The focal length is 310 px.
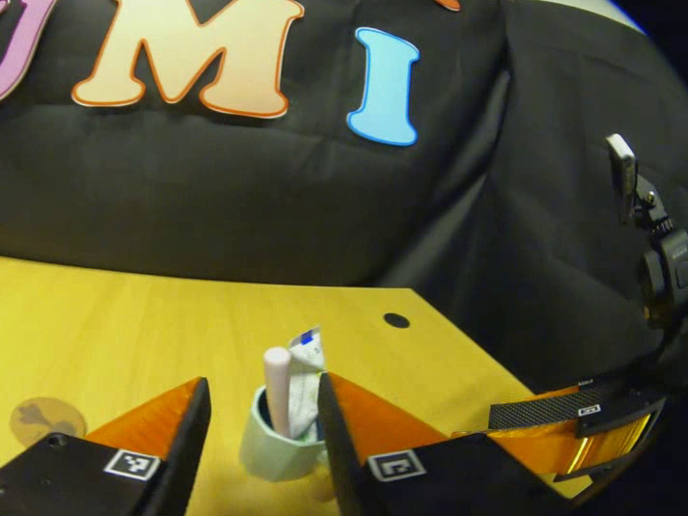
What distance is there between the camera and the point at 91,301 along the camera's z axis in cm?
33.0

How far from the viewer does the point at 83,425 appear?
15.7cm

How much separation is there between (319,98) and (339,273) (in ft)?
1.34

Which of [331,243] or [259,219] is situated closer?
[259,219]

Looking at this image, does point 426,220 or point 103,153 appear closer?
point 103,153

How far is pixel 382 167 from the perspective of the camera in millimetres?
601

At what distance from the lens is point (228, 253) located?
53.0 centimetres

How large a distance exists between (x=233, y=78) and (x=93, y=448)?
52.8 cm

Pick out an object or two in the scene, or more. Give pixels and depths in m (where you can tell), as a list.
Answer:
- black cloth wall [193, 197]: 0.451 m
- white toothbrush [277, 388]
- round brown coaster [46, 420]: 0.136 m
- pale green cup [278, 456]: 0.162 m
- yellow desktop [39, 342]: 0.212 m

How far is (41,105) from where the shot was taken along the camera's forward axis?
0.23 metres

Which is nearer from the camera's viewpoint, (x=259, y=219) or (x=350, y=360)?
(x=350, y=360)

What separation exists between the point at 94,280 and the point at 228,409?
13.50 inches

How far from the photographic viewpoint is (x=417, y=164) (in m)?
0.64

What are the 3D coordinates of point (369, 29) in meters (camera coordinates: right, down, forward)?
(0.089, -0.514, 0.462)

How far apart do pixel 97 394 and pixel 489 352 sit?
2.809 ft

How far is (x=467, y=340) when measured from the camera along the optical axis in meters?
0.58

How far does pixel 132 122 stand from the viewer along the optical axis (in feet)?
1.12

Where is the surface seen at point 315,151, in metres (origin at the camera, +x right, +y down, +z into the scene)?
(-0.045, -0.215, 0.523)
